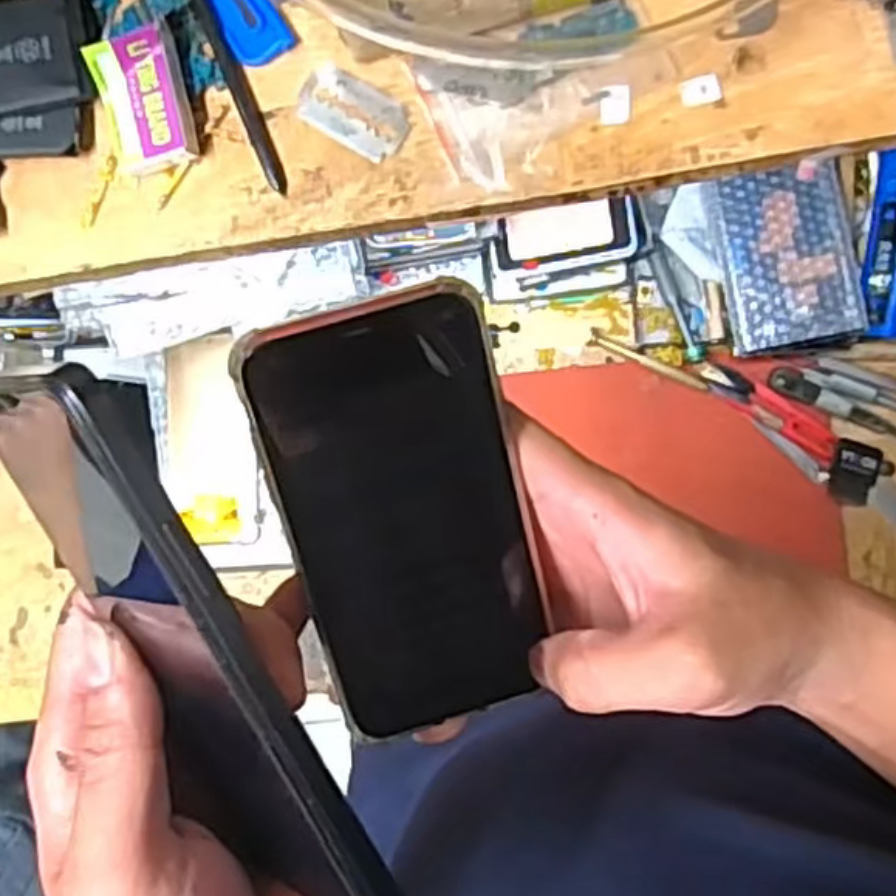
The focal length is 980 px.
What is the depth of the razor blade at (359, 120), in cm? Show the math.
Opposite edges: (303, 84), (403, 143)
Physical size parallel to the image plane: about 4.1 cm
Size in pixels = sqrt((403 - 303)^2 + (143 - 84)^2) = 116 px
Depth = focal length * physical size / size in pixels = 980 * 4.1 / 116 = 34.6 cm
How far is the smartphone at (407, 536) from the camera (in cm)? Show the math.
Opposite edges: (346, 307), (466, 716)
Physical size parallel to the image plane: about 13.8 cm
Size in pixels = sqrt((466 - 346)^2 + (716 - 307)^2) = 426 px
Depth = focal length * physical size / size in pixels = 980 * 13.8 / 426 = 31.7 cm
